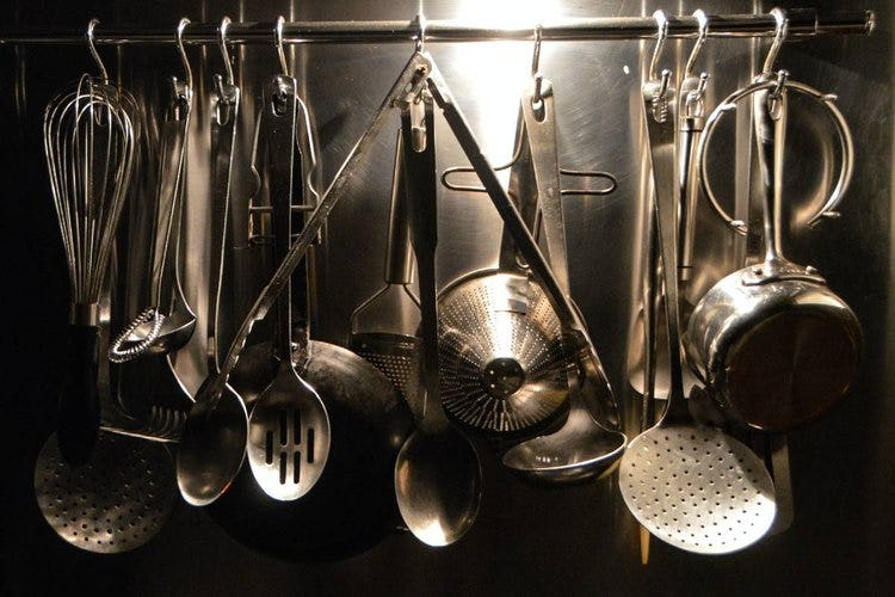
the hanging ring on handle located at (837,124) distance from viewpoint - 103.0 centimetres
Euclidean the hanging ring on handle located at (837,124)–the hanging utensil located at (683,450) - 27.4 centimetres
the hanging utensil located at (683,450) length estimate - 36.2 centimetres
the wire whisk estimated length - 29.3 centimetres
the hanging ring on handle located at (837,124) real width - 12.1 centimetres
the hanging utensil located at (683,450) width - 9.3 centimetres
